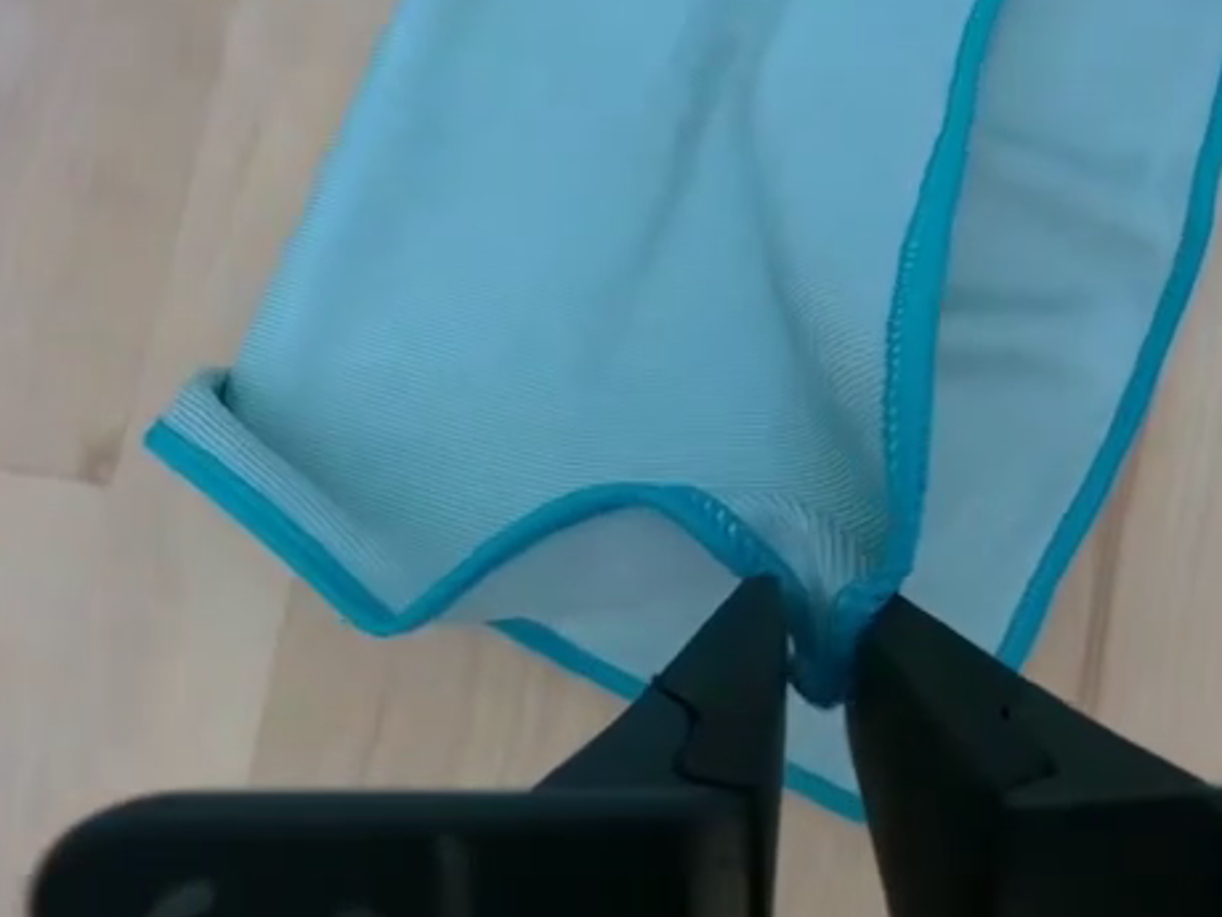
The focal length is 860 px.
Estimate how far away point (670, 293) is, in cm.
21.1
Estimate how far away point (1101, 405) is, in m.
0.212
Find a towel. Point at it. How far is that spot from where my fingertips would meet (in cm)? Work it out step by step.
Where the fingertips would meet: pixel (814, 618), depth ≈ 11.0 cm
Towel: pixel (718, 317), depth ≈ 21.1 cm
Forward = object depth − fingertip depth = 21.1 − 11.0 = 10.1 cm
Right of the fingertips ≈ -1.4 cm
Down from the fingertips ≈ -5.6 cm
Distance = √(forward² + right² + down²) = √(10.1² + (-1.4)² + (-5.6)²) = 11.6 cm
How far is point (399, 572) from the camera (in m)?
0.201
